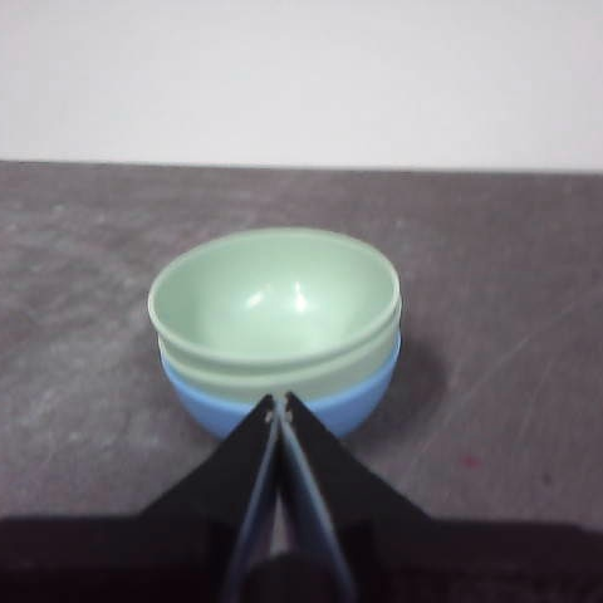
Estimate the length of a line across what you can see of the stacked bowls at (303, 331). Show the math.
Actual size ≈ 12.3 cm
Opposite edges: (157, 333), (400, 331)
Size in the image = √((400 − 157)² + (333 − 331)²) = 243 px
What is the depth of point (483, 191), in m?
0.665
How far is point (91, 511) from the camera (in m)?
0.292
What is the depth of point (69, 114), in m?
0.866
